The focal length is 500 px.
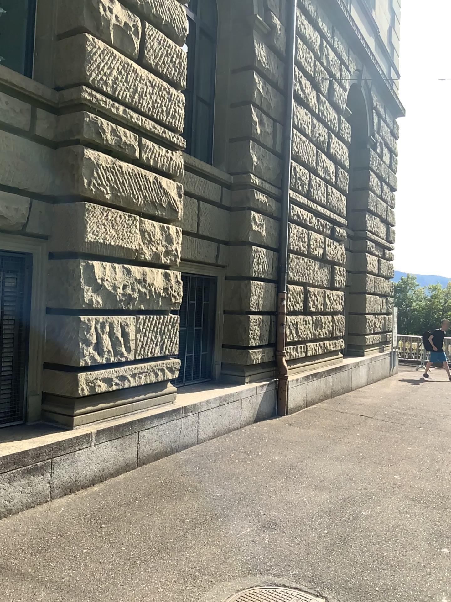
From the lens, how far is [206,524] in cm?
377

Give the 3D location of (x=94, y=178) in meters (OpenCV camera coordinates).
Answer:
(-1.19, -1.06, 4.59)

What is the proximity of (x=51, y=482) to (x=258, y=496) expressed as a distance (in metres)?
1.75

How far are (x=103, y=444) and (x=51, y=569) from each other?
1559 millimetres

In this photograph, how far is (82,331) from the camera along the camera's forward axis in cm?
455

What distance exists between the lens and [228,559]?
3.30m

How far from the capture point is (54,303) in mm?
4621

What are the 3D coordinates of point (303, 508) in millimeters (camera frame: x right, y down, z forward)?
(662, 1801, 4238)

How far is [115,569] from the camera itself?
308 cm

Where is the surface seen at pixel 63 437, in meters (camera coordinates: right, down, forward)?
(-1.33, 1.18, 4.15)

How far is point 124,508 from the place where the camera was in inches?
155

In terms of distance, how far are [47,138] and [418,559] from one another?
4.54 m

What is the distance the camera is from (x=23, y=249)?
4.36 metres

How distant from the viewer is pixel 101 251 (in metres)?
4.68

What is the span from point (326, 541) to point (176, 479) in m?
1.53

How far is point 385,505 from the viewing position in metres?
4.37

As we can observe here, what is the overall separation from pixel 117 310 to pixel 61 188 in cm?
126
